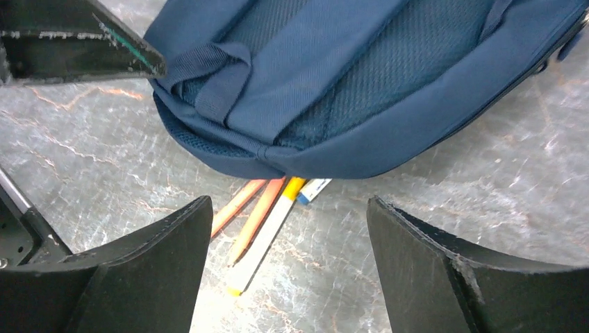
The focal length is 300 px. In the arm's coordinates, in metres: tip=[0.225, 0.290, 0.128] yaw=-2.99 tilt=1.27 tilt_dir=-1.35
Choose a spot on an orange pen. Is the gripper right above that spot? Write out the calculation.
Orange pen: at (271, 193)
Where the gripper would land: (318, 236)
Offset right in the picture ≈ -0.041 m
Offset up in the picture ≈ 0.038 m
Picture right, in the arm's axes = (cos(yaw), sin(yaw)) = (cos(-2.99), sin(-2.99)) = (-0.989, -0.151)
Picture up, in the arm's axes = (-sin(yaw), cos(yaw)) = (0.151, -0.989)
Move = offset right × picture right + offset up × picture up = -0.041 × (-0.989, -0.151) + 0.038 × (0.151, -0.989) = (0.046, -0.031) m
Goal = tip + move = (0.225, 0.290) + (0.046, -0.031) = (0.271, 0.259) m
Length of the move = √(0.046² + (-0.031)²) = 0.055 m
Lined up (within 0.02 m)? 0.055 ≥ 0.02, so no
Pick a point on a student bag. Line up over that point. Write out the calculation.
Student bag: at (313, 88)
Where the gripper would land: (318, 236)
Offset right in the picture ≈ 0.012 m
Offset up in the picture ≈ 0.071 m
Picture right, in the arm's axes = (cos(yaw), sin(yaw)) = (cos(-2.99), sin(-2.99)) = (-0.989, -0.151)
Picture up, in the arm's axes = (-sin(yaw), cos(yaw)) = (0.151, -0.989)
Move = offset right × picture right + offset up × picture up = 0.012 × (-0.989, -0.151) + 0.071 × (0.151, -0.989) = (-0.001, -0.072) m
Goal = tip + move = (0.225, 0.290) + (-0.001, -0.072) = (0.224, 0.218) m
Length of the move = √((-0.001)² + (-0.072)²) = 0.072 m
Lined up before the move (within 0.02 m)? 0.072 ≥ 0.02, so no
